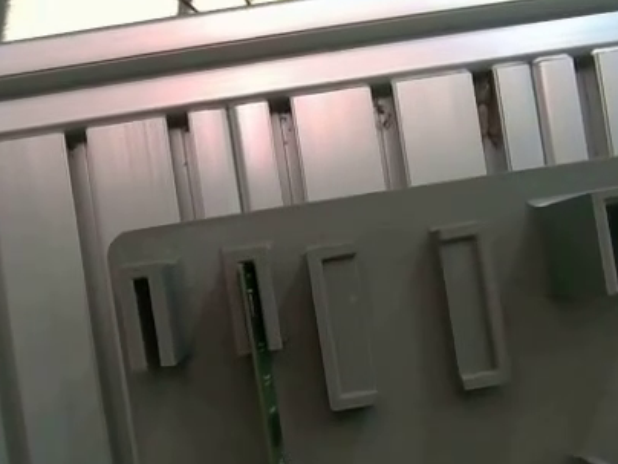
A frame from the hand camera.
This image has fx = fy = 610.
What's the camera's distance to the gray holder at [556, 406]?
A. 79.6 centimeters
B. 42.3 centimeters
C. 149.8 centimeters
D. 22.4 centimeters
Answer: D
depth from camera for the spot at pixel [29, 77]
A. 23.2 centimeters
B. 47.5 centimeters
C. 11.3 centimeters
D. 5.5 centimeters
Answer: A
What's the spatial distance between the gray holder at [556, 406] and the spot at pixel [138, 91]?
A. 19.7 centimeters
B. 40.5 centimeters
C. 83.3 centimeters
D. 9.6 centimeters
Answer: A
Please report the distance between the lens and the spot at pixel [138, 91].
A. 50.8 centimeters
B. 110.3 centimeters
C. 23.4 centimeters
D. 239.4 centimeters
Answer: C
